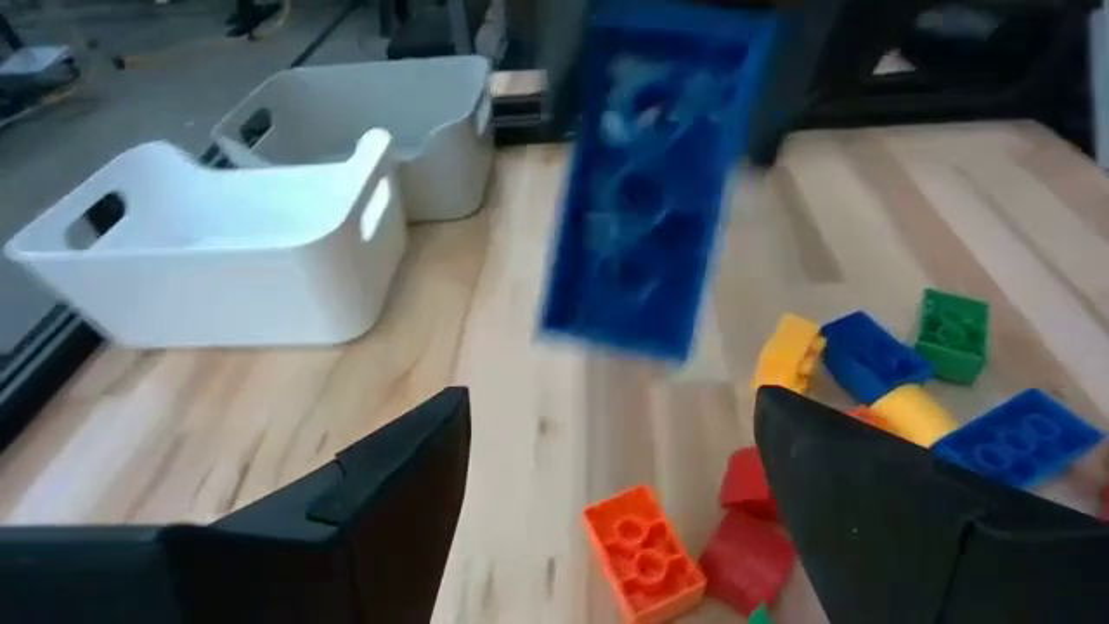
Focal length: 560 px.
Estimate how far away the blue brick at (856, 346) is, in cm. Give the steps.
Real size ≈ 4.5 cm
Opposite edges: (832, 322), (896, 386)
Size in the image = √((896 - 832)² + (386 - 322)²) = 91 px
Depth = focal length · real size / size in the image = 560 · 4.5 / 91 = 27.7 cm
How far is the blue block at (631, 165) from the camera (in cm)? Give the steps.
Real size ≈ 2.9 cm
Opposite edges: (576, 152), (722, 188)
Size in the image = √((722 - 576)² + (188 - 152)²) = 150 px
Depth = focal length · real size / size in the image = 560 · 2.9 / 150 = 10.8 cm
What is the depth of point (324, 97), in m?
0.500
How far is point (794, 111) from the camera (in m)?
0.099
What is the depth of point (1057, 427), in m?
0.245
